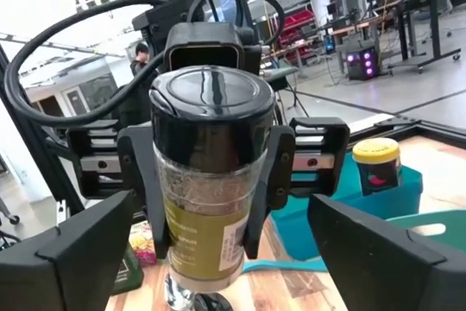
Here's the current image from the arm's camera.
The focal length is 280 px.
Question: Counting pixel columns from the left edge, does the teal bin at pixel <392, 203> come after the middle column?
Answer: yes

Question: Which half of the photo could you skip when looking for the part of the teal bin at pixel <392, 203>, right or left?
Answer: left

